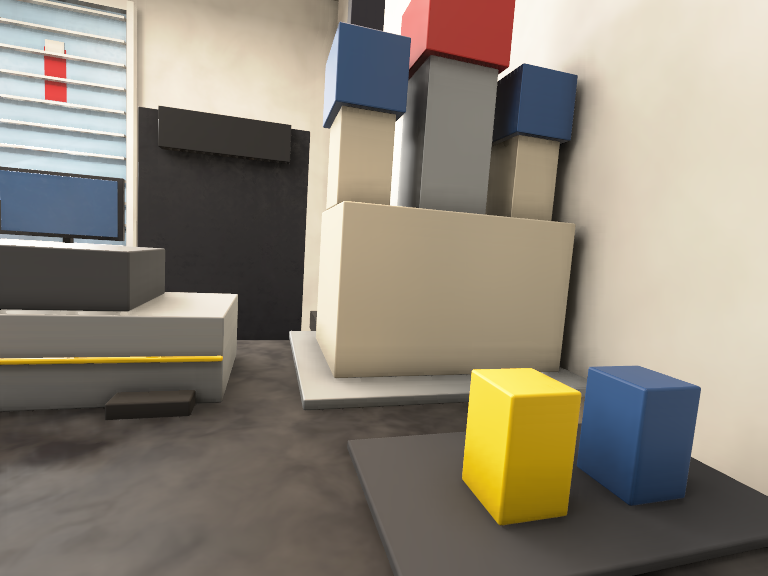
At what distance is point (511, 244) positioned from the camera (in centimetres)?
51.2

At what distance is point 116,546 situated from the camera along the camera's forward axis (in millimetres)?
214

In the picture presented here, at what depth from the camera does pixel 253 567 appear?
0.675 feet

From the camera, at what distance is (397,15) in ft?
4.766

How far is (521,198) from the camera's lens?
22.25 inches

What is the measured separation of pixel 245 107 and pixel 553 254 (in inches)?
113.94

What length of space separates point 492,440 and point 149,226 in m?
1.211

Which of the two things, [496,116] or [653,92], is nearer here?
[653,92]

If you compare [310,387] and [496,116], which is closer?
[310,387]

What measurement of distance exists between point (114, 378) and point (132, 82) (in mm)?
2945

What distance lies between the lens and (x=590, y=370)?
0.301 meters

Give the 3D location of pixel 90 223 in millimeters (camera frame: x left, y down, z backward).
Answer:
(1572, -345, -2114)

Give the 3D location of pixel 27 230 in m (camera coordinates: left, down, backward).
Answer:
(1.844, -0.297, -2.042)

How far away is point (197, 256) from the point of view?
119.9cm

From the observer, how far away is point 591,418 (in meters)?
0.299

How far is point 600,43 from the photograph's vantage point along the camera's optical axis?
1.749 feet

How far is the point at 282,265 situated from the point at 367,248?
0.866m

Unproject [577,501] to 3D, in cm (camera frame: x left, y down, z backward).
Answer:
(-13.1, 14.5, -26.8)

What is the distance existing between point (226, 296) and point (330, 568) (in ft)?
1.318

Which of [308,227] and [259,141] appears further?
[308,227]

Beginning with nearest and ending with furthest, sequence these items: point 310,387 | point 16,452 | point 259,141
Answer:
1. point 16,452
2. point 310,387
3. point 259,141

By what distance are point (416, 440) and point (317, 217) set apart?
2861mm

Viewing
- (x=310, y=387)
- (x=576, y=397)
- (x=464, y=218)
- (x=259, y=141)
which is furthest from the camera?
(x=259, y=141)
